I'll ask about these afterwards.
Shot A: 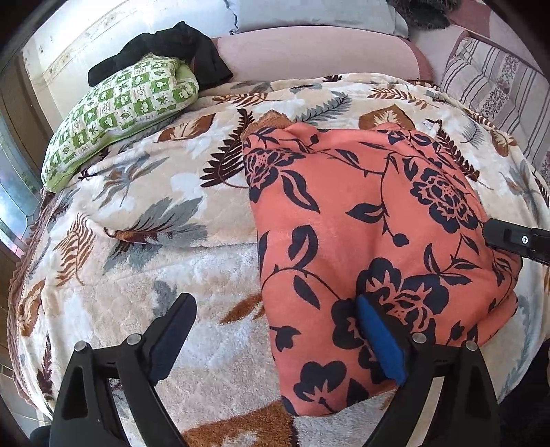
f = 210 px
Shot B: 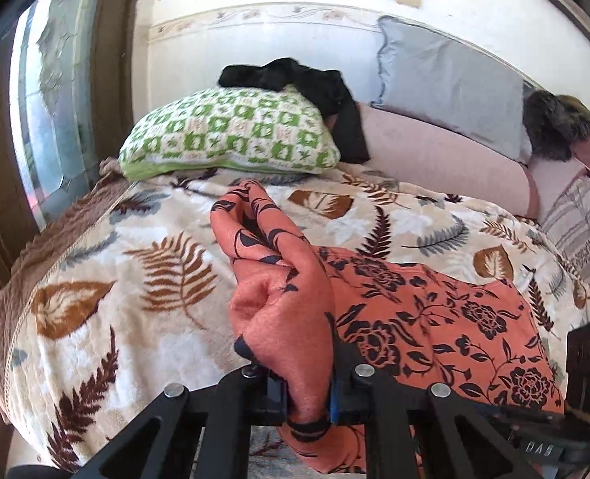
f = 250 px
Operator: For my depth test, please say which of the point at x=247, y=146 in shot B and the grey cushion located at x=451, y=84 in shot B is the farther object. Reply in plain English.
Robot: The grey cushion located at x=451, y=84 in shot B, by depth.
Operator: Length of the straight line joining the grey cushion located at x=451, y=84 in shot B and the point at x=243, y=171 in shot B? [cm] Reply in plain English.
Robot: Best guess: 70.0cm.
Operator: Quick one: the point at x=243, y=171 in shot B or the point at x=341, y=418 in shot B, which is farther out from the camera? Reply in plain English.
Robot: The point at x=243, y=171 in shot B, by depth.
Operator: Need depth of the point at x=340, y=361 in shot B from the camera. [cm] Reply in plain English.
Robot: Close to 8.2cm.
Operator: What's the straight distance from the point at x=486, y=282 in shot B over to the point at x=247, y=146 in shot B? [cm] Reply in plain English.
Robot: ~53.1cm
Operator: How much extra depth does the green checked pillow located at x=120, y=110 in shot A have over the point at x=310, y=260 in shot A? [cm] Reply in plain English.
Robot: The green checked pillow located at x=120, y=110 in shot A is 20.1cm farther back.
